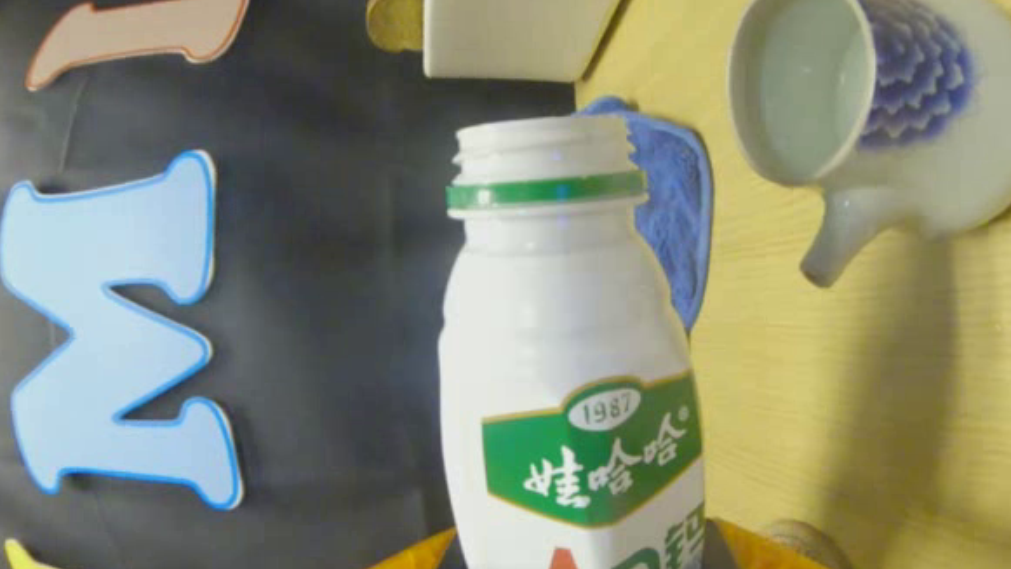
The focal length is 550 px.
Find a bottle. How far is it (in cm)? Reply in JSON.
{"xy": [566, 378], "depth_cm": 8.7}
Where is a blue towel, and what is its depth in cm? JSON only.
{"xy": [667, 148], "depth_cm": 36.4}
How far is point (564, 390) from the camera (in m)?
0.086
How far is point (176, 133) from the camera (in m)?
0.401
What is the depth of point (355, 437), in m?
0.438
